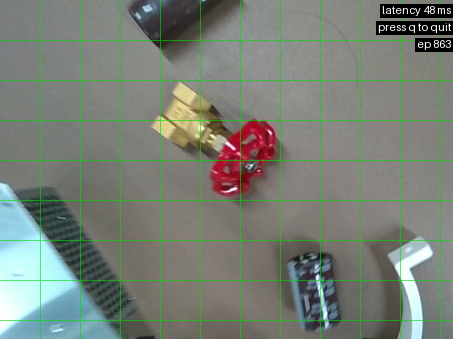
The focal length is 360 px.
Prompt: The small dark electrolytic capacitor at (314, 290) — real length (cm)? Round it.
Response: 5

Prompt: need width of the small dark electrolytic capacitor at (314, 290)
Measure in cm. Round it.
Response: 3

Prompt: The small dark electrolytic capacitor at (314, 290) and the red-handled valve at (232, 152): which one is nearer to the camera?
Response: red-handled valve

